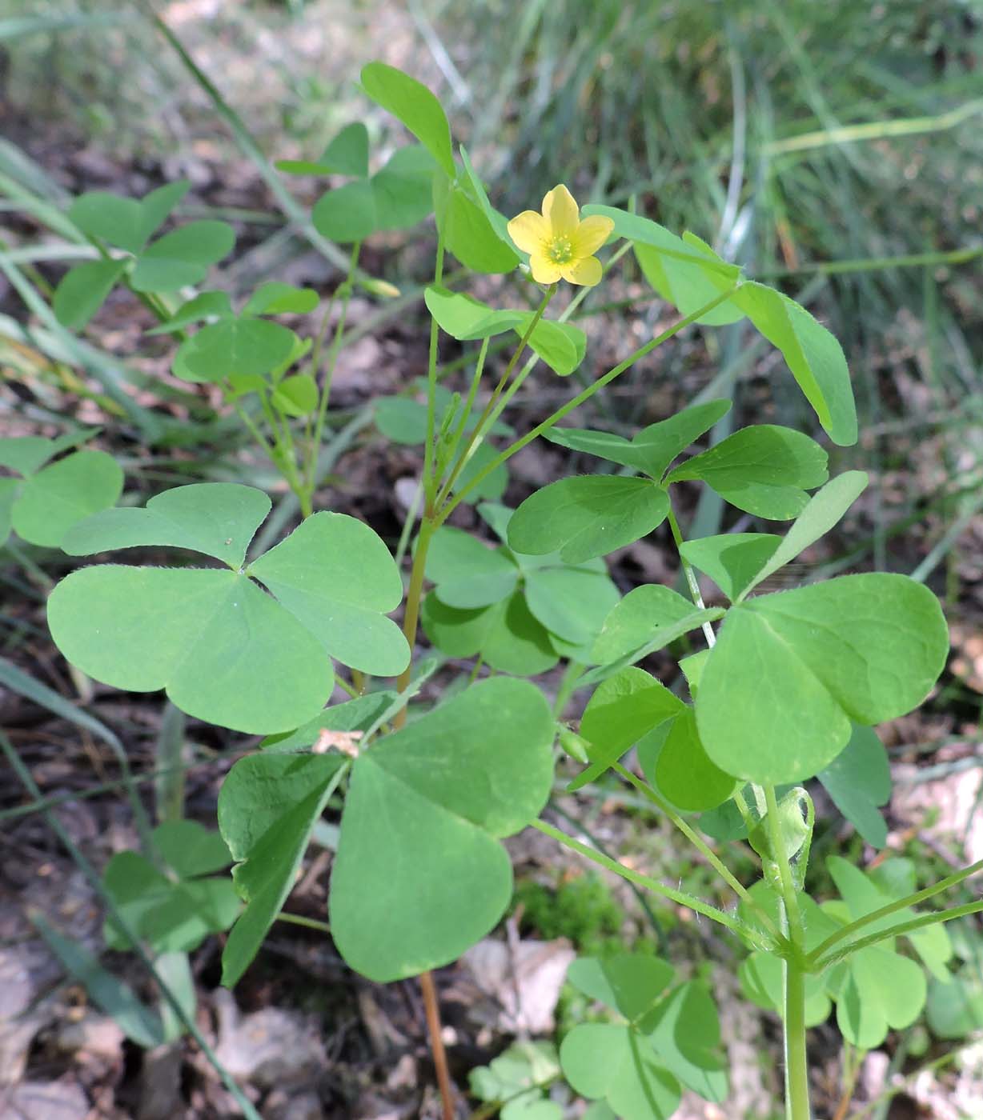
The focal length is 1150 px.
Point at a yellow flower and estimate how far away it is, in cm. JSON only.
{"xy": [560, 240], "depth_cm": 12.4}
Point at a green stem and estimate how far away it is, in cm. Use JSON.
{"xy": [584, 398], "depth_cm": 12.2}
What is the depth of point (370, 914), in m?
0.098
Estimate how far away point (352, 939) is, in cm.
9.7
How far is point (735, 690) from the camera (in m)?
0.105
